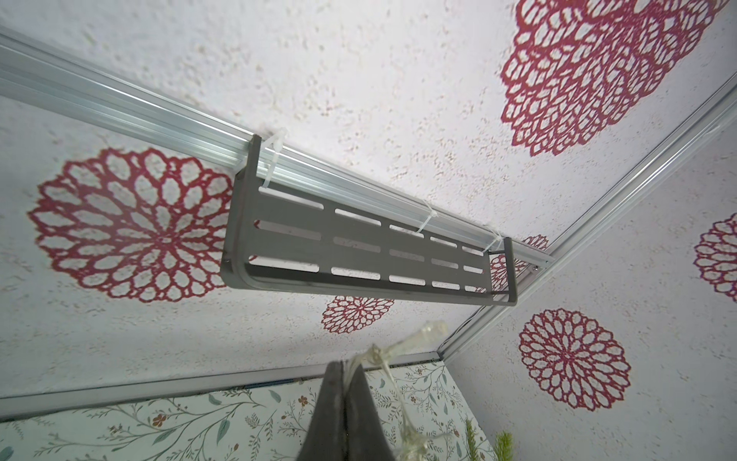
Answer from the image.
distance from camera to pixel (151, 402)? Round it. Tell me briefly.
39 centimeters or so.

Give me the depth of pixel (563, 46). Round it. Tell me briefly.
Around 31 centimeters.

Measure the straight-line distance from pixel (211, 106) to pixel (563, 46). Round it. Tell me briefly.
Around 40 centimeters.

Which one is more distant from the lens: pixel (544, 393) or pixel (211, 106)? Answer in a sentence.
Pixel (544, 393) is the more distant one.

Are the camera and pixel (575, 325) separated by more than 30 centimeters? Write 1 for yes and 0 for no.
1

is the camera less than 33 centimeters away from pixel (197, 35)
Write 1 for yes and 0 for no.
1

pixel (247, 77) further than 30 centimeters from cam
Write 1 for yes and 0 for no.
0

